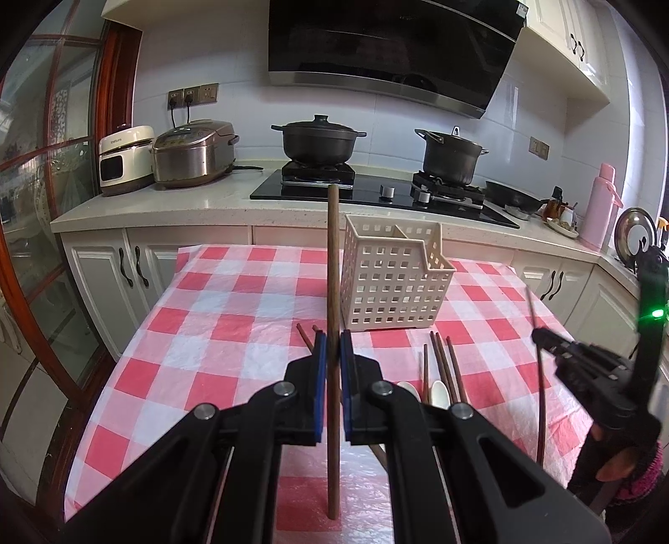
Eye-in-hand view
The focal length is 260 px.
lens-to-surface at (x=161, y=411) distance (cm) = 21.3
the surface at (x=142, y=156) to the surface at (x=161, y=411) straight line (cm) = 88.4
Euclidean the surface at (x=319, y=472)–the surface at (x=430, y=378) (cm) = 18.3
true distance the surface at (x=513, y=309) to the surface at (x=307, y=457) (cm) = 47.4
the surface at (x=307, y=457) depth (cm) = 20.4
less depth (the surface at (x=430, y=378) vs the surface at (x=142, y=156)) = surface at (x=430, y=378)
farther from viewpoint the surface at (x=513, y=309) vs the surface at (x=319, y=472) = surface at (x=513, y=309)
